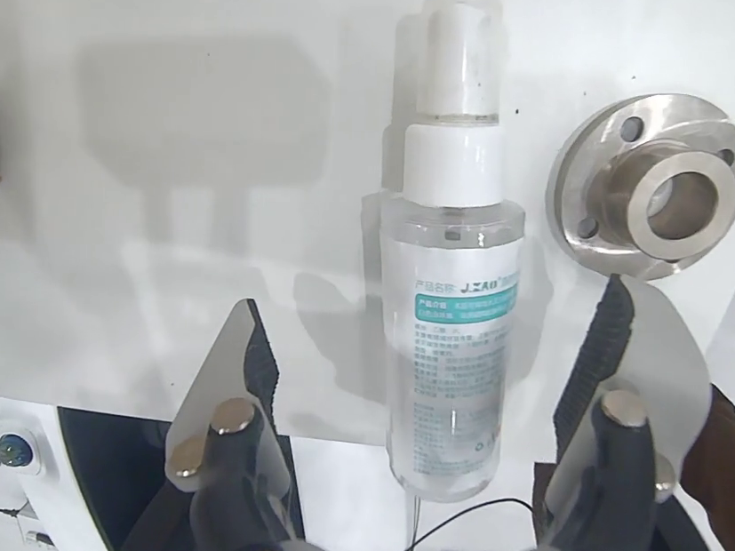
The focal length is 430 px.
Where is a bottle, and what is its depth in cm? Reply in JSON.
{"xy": [451, 235], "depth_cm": 10.3}
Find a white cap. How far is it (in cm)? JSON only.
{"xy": [456, 138], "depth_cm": 9.7}
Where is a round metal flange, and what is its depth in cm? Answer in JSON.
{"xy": [649, 183], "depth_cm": 10.9}
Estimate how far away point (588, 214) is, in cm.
12.8
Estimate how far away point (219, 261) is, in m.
0.147
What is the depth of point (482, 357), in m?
0.116
